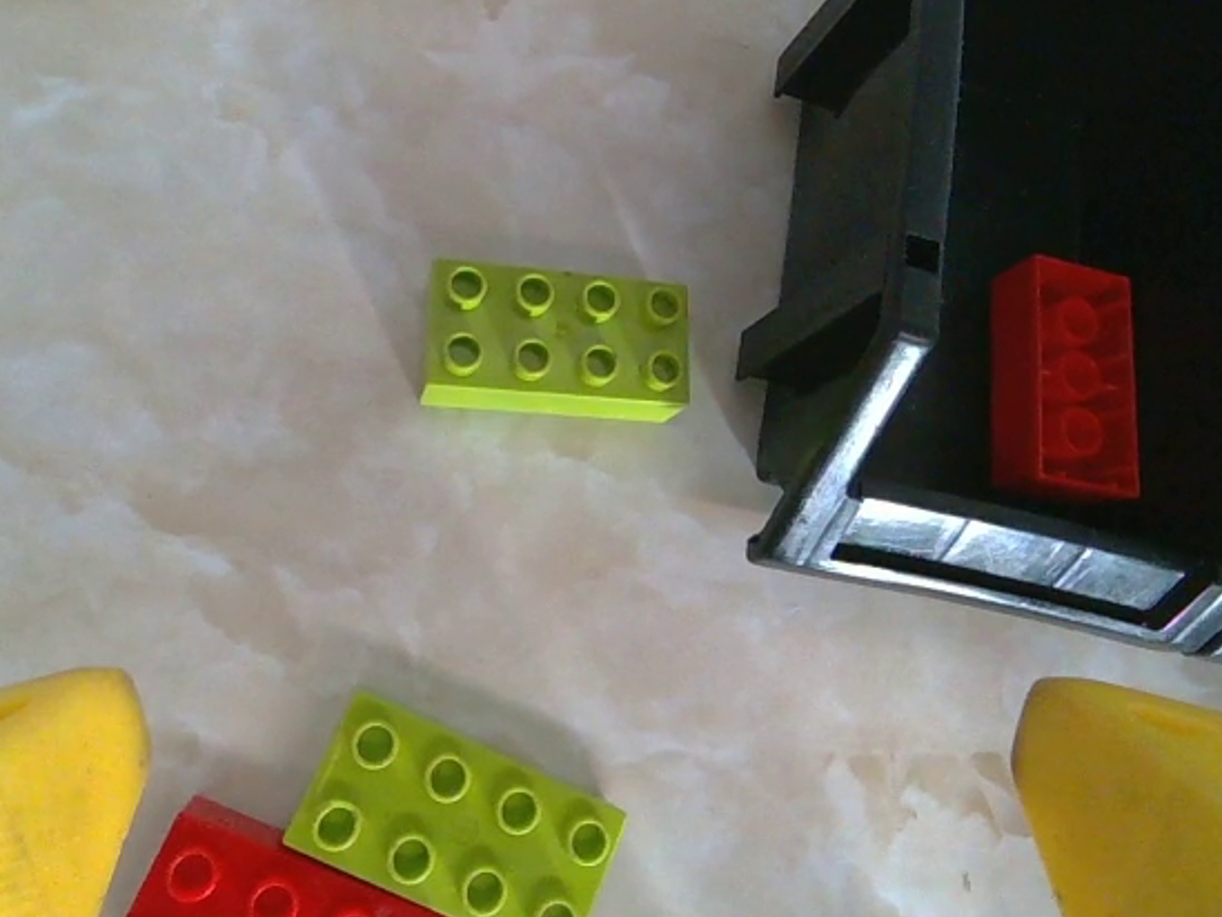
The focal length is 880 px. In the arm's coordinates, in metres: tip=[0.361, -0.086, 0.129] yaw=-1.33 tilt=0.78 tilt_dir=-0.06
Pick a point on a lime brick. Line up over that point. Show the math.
Lime brick: pixel (459, 820)
Going straight down, the gripper lands at: (435, 684)
Offset right in the picture ≈ 0.004 m
Offset up in the picture ≈ -0.026 m
Picture right, in the arm's axes = (cos(yaw), sin(yaw)) = (cos(-1.33), sin(-1.33)) = (0.238, -0.971)
Picture up, in the arm's axes = (-sin(yaw), cos(yaw)) = (0.971, 0.238)
Move = offset right * picture right + offset up * picture up = 0.004 * (0.238, -0.971) + (-0.026) * (0.971, 0.238) = (-0.024, -0.010) m
Target = tip + move = (0.361, -0.086) + (-0.024, -0.010) = (0.337, -0.096) m
Distance to move = sqrt((-0.024)^2 + (-0.010)^2) = 0.026 m
Already lined up (within 0.02 m)? 0.026 >= 0.02, so no
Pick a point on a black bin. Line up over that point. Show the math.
Black bin: pixel (866, 192)
Going straight down, the gripper lands at: (435, 684)
Offset right in the picture ≈ 0.084 m
Offset up in the picture ≈ 0.109 m
Picture right, in the arm's axes = (cos(yaw), sin(yaw)) = (cos(-1.33), sin(-1.33)) = (0.238, -0.971)
Picture up, in the arm's axes = (-sin(yaw), cos(yaw)) = (0.971, 0.238)
Move = offset right * picture right + offset up * picture up = 0.084 * (0.238, -0.971) + 0.109 * (0.971, 0.238) = (0.126, -0.056) m
Target = tip + move = (0.361, -0.086) + (0.126, -0.056) = (0.487, -0.142) m
Distance to move = sqrt(0.126^2 + (-0.056)^2) = 0.138 m
Already lined up (within 0.02 m)? 0.138 >= 0.02, so no
